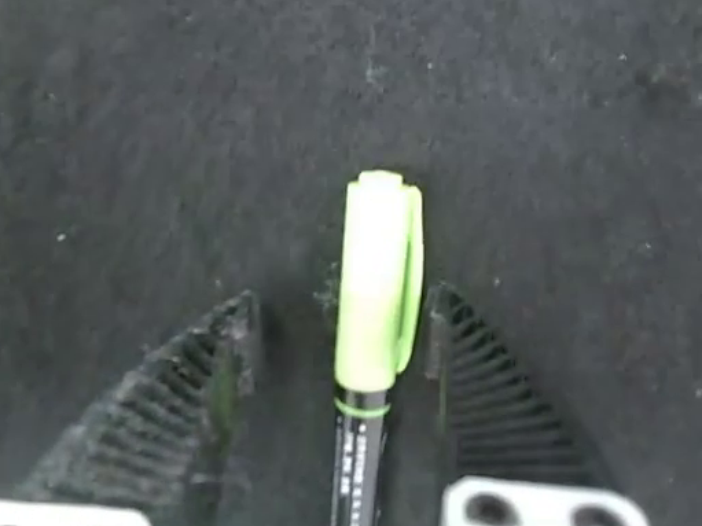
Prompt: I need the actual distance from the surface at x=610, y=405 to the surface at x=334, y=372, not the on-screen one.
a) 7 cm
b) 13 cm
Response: a

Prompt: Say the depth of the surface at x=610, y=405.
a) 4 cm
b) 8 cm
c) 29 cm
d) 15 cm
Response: d

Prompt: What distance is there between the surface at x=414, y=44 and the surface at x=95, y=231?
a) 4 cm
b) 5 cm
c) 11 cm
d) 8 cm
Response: d

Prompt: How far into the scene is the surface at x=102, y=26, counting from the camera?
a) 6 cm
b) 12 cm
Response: b

